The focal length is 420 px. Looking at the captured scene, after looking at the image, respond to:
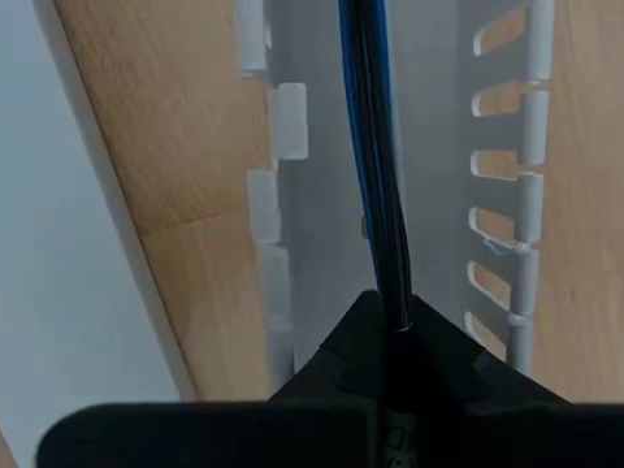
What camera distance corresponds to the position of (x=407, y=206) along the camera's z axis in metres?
0.119

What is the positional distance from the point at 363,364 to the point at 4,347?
0.115 meters

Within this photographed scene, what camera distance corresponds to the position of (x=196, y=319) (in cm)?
12.7

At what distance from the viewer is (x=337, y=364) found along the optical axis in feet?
0.218

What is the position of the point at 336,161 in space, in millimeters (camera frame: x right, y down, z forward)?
(7, -20, 117)

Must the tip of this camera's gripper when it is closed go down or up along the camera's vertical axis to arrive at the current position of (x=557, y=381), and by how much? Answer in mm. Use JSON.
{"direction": "down", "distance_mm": 29}

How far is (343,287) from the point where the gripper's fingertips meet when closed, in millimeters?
19

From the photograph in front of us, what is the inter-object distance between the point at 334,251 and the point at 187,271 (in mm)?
42

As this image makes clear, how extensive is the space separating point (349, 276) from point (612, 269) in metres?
0.082

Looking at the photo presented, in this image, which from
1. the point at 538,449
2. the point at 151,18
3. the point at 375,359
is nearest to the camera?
the point at 538,449

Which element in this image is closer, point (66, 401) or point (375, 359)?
point (375, 359)

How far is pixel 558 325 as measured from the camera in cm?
12.5

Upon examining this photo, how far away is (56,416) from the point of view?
132 mm

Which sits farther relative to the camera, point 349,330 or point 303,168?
point 303,168

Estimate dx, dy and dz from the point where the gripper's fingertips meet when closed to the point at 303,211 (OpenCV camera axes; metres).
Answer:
(-0.022, -0.025, 0.011)

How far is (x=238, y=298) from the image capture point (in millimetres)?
125

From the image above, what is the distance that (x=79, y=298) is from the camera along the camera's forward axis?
125mm

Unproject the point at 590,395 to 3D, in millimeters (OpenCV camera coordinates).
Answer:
(91, 53, 129)

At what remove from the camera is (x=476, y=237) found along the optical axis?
120 millimetres

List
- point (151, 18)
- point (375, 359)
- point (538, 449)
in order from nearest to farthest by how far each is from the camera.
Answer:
1. point (538, 449)
2. point (375, 359)
3. point (151, 18)

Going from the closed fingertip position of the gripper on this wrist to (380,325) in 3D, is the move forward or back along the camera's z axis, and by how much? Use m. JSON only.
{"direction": "back", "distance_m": 0.025}

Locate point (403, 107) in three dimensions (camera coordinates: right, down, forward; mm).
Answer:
(25, -35, 114)

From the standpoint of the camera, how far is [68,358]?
0.421ft

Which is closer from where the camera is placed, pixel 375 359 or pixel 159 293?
pixel 375 359

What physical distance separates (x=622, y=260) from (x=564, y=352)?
0.110 ft
